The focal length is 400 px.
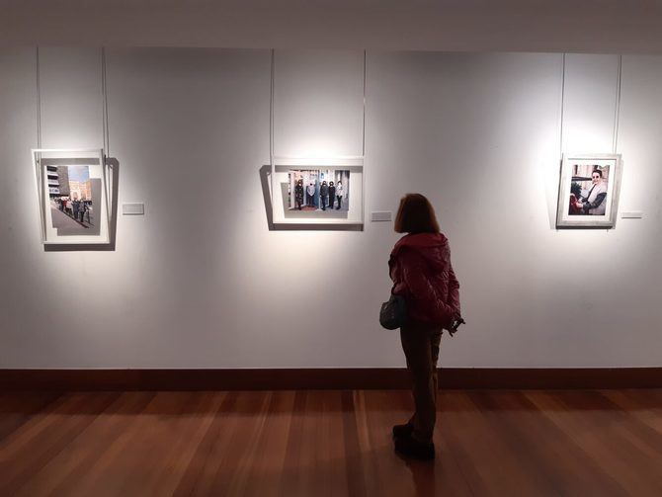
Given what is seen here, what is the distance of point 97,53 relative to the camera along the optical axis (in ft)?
13.3

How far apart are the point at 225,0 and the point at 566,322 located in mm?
4375

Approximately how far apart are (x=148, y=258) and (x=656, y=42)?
5.08 meters

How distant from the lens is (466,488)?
2.79 m

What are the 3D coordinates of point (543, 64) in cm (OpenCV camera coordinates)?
(219, -189, 412)

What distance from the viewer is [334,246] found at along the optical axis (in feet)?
13.8

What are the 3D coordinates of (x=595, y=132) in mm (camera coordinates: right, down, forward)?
(2742, -1199, 4160)

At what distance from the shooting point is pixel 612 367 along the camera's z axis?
4.35 m

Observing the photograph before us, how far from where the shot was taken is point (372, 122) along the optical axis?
13.5 ft

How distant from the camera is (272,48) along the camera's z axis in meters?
3.92

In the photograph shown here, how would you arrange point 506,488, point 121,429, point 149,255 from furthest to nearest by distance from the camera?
point 149,255 > point 121,429 > point 506,488

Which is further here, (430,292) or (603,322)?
(603,322)

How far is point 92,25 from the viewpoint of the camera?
10.2 ft

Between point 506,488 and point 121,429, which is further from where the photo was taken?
point 121,429

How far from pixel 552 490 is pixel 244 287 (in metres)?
3.12

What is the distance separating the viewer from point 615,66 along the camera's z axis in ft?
13.6

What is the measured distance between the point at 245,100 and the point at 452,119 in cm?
212

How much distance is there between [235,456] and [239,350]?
4.18ft

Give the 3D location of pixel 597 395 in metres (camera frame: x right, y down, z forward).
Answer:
(2.79, 1.54, 4.20)

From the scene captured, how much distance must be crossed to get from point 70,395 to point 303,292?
8.73 ft

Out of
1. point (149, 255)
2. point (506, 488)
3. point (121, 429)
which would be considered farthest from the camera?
point (149, 255)

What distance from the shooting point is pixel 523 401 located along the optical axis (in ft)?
13.4
